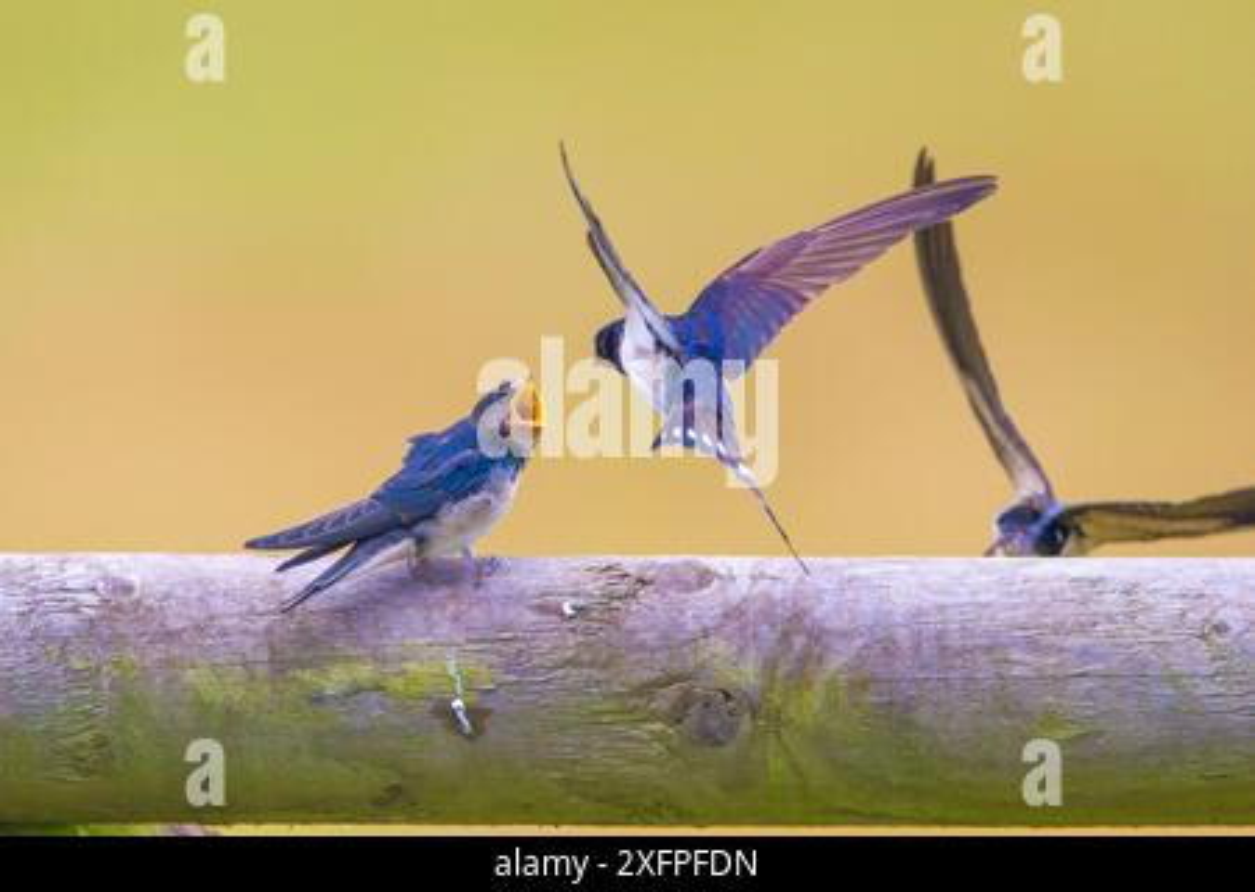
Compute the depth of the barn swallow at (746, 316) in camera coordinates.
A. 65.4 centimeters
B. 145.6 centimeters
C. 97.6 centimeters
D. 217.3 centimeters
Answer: B. 145.6 centimeters
